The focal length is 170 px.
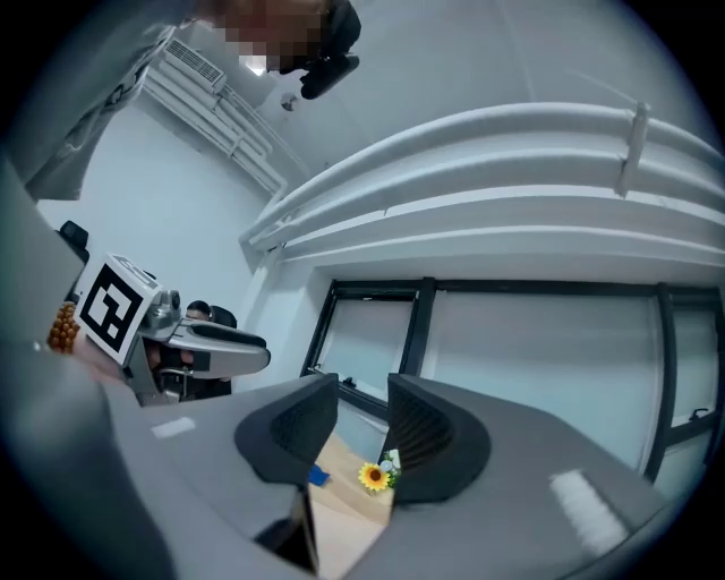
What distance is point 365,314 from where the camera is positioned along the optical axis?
133.6 cm

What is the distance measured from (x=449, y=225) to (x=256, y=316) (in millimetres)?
1899

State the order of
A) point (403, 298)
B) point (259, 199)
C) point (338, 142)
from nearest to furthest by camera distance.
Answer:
point (403, 298)
point (338, 142)
point (259, 199)

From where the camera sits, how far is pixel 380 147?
577 mm

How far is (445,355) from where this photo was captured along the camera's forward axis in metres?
0.92

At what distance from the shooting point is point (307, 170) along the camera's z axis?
6.241ft

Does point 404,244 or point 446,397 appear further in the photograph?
point 404,244

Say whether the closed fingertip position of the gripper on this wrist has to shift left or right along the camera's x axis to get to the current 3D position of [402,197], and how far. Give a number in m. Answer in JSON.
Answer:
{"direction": "right", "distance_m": 0.201}

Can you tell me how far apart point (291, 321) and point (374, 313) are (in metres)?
0.66

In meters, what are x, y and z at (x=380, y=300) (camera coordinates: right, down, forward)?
(0.126, 0.082, 1.294)

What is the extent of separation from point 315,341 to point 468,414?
4.965 ft

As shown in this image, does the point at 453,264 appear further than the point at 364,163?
Yes

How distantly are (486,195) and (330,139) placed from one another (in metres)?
1.79

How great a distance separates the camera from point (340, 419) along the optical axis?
106.7 cm

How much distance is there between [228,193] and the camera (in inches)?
59.01

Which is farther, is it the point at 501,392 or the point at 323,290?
the point at 323,290

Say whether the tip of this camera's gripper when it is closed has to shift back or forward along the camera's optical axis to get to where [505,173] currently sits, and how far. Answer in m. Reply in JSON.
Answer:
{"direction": "forward", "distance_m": 0.374}

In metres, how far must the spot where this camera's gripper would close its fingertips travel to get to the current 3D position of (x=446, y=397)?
0.06

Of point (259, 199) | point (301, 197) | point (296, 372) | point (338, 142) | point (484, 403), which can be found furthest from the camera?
point (259, 199)

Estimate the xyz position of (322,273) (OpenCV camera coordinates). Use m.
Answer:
(-0.372, -0.149, 1.511)

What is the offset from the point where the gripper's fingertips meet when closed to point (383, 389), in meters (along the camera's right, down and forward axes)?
(0.138, 0.599, 0.920)

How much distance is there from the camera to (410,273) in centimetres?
108.9

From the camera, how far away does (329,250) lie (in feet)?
4.84

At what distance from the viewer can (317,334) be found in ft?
4.78

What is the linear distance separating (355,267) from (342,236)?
0.26 metres

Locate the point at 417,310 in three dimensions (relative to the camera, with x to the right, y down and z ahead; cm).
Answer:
(34.2, 13.3, 105.2)

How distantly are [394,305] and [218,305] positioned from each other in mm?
1864
